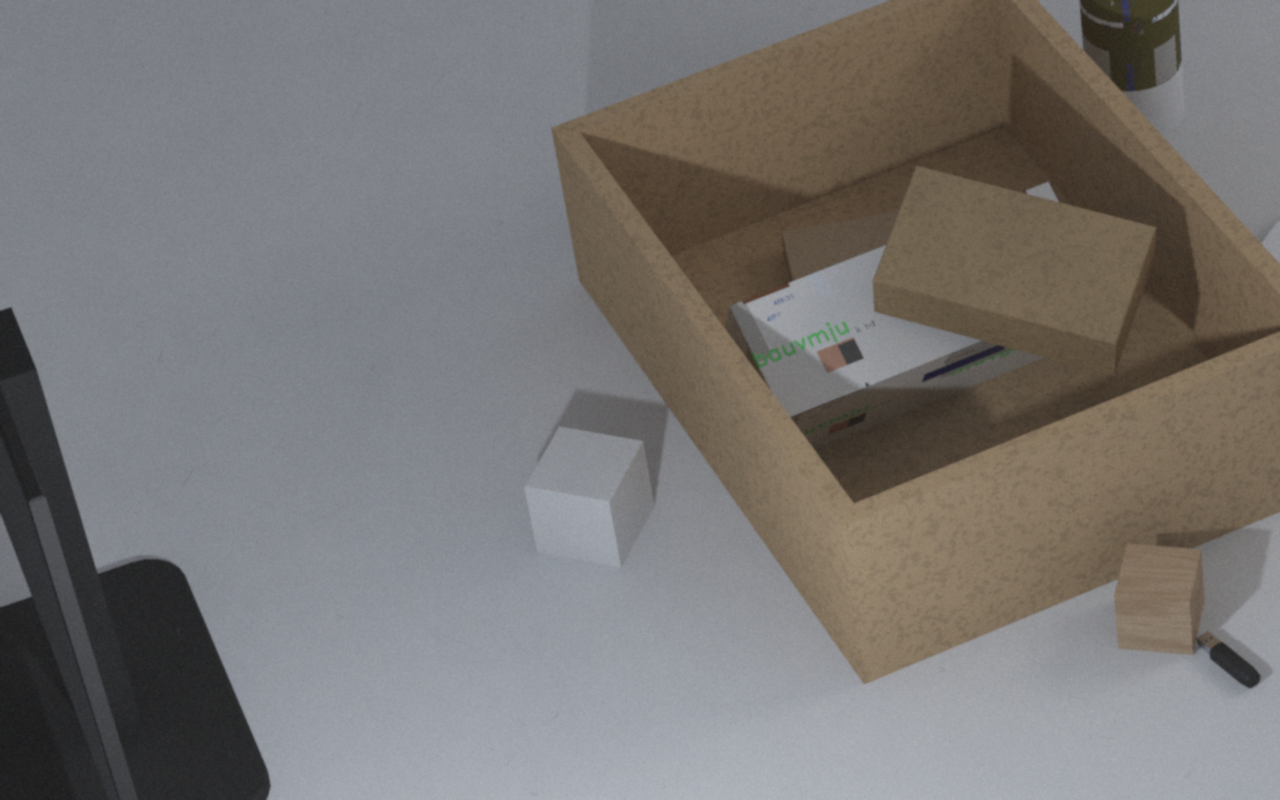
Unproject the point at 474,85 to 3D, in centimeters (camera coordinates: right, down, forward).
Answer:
(-10.8, -20.5, 279.7)

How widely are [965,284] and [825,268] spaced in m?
0.184

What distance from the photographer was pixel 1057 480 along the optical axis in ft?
7.605

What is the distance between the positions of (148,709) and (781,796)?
36.4cm

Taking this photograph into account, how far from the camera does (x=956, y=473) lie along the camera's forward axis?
2290mm

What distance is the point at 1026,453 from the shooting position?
7.532ft

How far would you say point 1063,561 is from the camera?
7.737 feet

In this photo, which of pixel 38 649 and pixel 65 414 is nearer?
pixel 38 649

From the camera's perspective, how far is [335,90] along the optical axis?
9.225 ft

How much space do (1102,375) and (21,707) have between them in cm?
65.1

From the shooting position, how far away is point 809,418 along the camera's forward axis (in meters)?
2.435

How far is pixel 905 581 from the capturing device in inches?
91.16

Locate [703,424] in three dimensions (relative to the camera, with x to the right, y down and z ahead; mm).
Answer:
(37, 14, 2474)

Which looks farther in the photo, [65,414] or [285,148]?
[285,148]

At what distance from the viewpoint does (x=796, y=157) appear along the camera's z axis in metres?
2.633

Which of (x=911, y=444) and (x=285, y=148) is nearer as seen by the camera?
(x=911, y=444)

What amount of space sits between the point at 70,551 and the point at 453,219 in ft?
1.613
